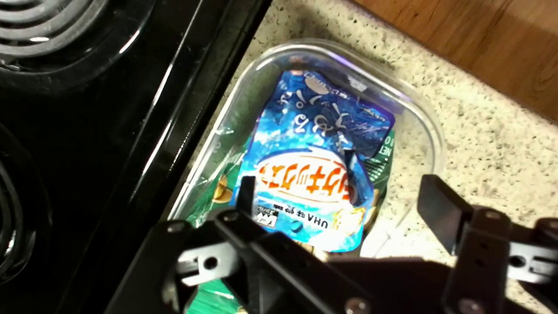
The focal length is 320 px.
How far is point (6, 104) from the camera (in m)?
0.253
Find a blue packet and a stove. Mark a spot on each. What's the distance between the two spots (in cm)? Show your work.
Blue packet: at (322, 129), depth: about 18.1 cm
Stove: at (117, 66), depth: about 23.1 cm
Difference in the image plane: about 15.1 cm
Depth difference = 23.1 - 18.1 = 5.0 cm
Straight-line distance = sqrt(difference in the image plane^2 + depth difference^2) = sqrt(15.1^2 + 5.0^2) = 15.9 cm
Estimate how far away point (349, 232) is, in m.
0.183
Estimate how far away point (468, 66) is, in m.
0.985
